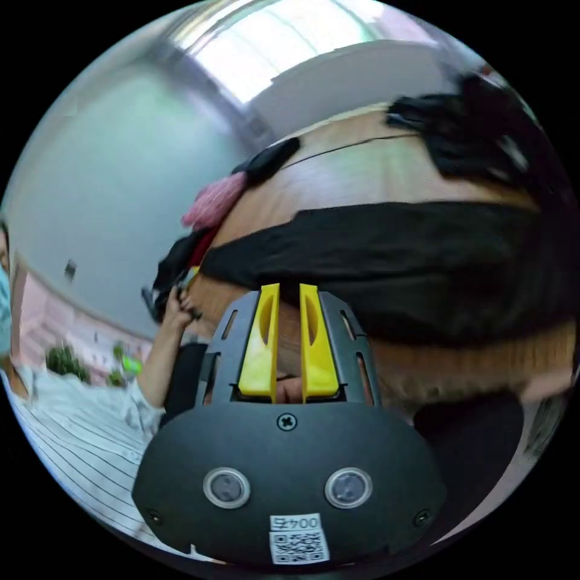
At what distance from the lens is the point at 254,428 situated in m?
0.043

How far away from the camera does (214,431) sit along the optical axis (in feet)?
0.137

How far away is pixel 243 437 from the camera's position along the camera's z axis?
0.041 metres

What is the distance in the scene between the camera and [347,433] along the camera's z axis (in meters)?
0.041

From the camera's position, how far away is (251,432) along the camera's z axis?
42 mm

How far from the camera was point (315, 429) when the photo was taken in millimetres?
42
